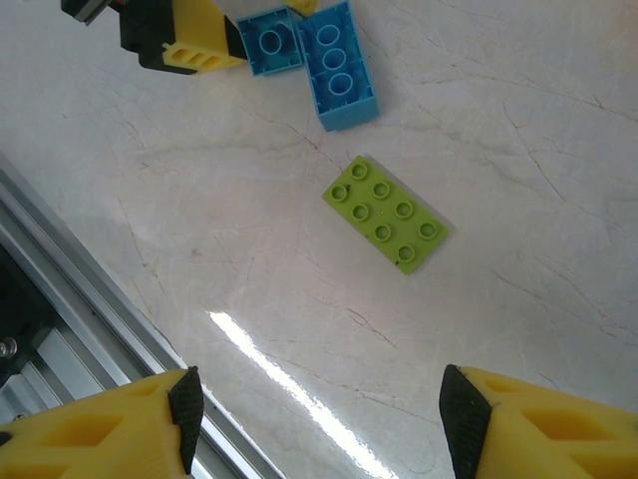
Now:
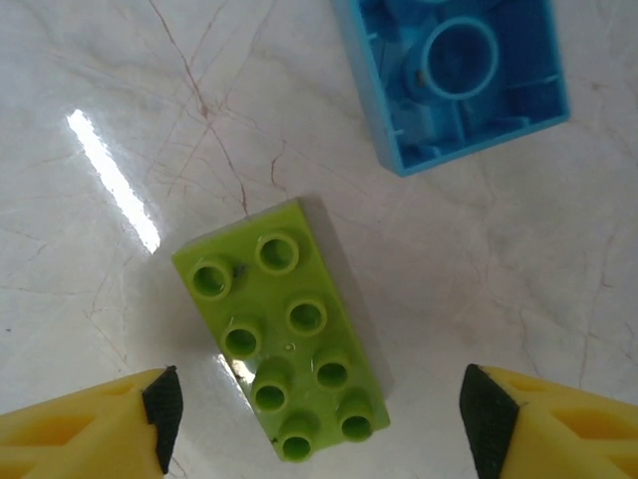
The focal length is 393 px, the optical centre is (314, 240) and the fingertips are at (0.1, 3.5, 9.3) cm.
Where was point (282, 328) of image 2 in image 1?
[373, 199]
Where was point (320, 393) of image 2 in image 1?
[404, 222]
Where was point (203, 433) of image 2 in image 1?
[367, 290]
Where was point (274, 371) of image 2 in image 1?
[379, 219]
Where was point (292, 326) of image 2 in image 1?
[376, 195]
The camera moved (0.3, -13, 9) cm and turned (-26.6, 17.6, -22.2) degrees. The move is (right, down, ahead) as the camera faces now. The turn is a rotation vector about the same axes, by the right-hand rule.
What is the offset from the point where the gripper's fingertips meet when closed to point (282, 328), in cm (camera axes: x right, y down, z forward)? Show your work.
Match in image 1: (373, 199)
Lens distortion: small
With the camera's turn undone = (373, 199) rotated by (26.6, -17.6, 22.2) degrees = (305, 0)
Shift in y = 0 - 328 = -328 px
Pixels from centre = 0 - 240 = -240 px
Depth = (focal length · move down - pixels from centre · move ahead) / shift = (393 · (-13) - (-240) · 9) / (-328) = (-5109 - (-2160)) / (-328) = -2949 / (-328) = 9.0 cm
Right of the camera = (x - centre x) · depth / focal length = (282 - 314) · 9.0 / 393 = -0.7 cm
Down from the camera = (y - centre y) · depth / focal length = (328 - 240) · 9.0 / 393 = 2.0 cm
From the fingertips = (right, down, depth) - fingertips = (-0.7, 2.0, 9.0) - (0.1, 3.5, 9.3) = (-0.8, -1.5, -0.3) cm
Would the fingertips close on that exact spot? maybe
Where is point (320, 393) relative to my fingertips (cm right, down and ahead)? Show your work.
Match in image 1: (404, 222)
Lens distortion: small
With the camera's turn undone = (404, 222) rotated by (26.6, -17.6, 22.2) degrees = (324, 44)
Shift in y = 44 - 393 = -349 px
Pixels from centre = 44 - 240 = -196 px
Depth = (focal length · move down - pixels from centre · move ahead) / shift = (393 · (-13) - (-196) · 9) / (-349) = (-5109 - (-1764)) / (-349) = -3345 / (-349) = 9.6 cm
Right of the camera = (x - centre x) · depth / focal length = (320 - 314) · 9.6 / 393 = 0.1 cm
Down from the camera = (y - centre y) · depth / focal length = (393 - 240) · 9.6 / 393 = 3.7 cm
From the fingertips = (right, down, depth) - fingertips = (0.1, 3.7, 9.6) - (0.1, 3.5, 9.3) = (0.0, 0.2, 0.3) cm
Would the fingertips close on that exact spot? yes
